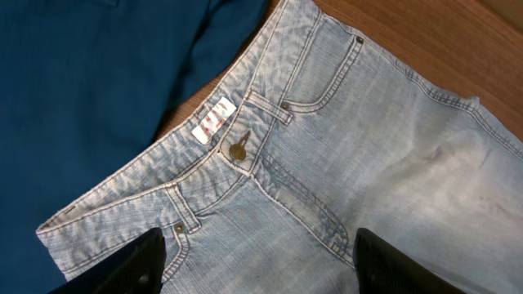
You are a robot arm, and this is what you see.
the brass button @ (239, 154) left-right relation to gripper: left
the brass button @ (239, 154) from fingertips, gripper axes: 2.3 cm left / 5.0 cm down / 16.4 cm forward
